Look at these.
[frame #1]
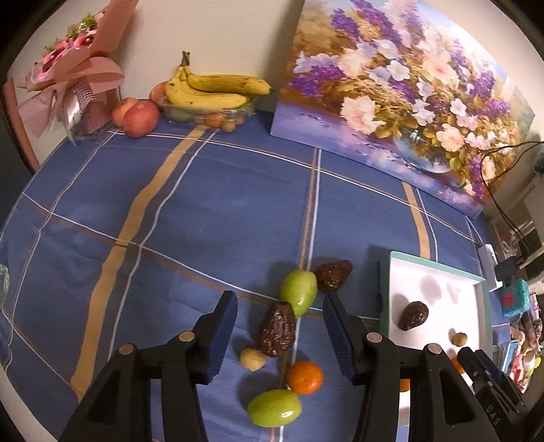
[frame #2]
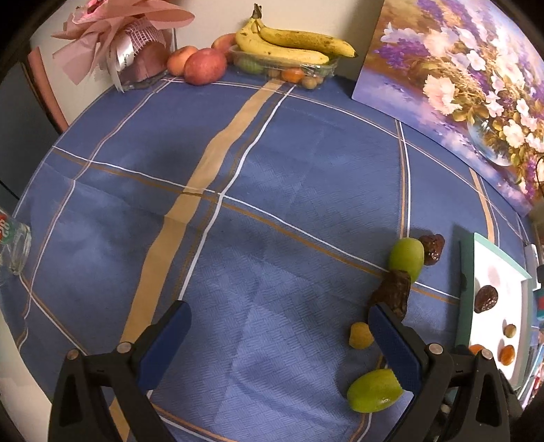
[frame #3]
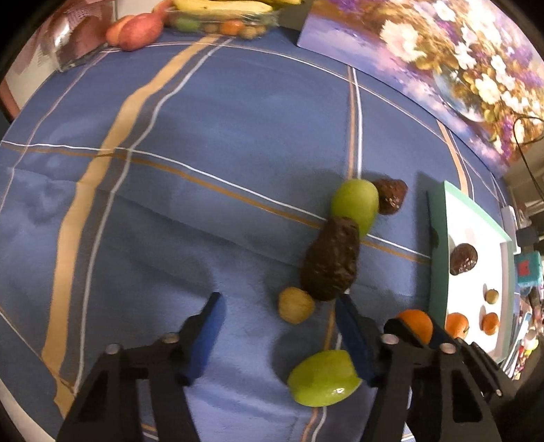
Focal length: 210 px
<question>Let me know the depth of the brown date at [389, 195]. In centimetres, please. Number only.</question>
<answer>15.9</answer>
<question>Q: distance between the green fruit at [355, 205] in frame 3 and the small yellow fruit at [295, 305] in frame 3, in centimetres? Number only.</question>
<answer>7.8</answer>
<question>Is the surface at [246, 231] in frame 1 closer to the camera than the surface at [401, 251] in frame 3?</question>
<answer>No.</answer>
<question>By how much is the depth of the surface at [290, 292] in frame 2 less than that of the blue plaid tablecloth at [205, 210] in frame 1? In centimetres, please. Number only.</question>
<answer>9.6</answer>
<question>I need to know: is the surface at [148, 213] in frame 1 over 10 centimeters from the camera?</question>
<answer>Yes.</answer>
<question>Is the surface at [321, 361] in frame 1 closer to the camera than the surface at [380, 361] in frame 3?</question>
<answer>No.</answer>
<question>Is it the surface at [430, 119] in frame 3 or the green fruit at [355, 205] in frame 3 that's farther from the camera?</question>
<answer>surface at [430, 119] in frame 3</answer>
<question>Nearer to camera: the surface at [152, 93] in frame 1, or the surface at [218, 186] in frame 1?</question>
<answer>surface at [218, 186] in frame 1</answer>
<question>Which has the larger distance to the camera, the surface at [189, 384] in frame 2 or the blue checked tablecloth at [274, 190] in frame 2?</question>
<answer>blue checked tablecloth at [274, 190] in frame 2</answer>
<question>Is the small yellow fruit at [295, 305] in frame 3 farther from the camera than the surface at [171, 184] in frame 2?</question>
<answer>No.</answer>
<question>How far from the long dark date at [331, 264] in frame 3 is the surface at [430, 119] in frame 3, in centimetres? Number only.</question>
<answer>36.6</answer>
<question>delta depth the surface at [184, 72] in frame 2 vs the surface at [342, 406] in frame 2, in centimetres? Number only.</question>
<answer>15.8</answer>
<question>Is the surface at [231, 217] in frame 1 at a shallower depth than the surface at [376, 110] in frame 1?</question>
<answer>Yes.</answer>
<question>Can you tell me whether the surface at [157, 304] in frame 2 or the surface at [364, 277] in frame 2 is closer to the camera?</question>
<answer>surface at [157, 304] in frame 2</answer>
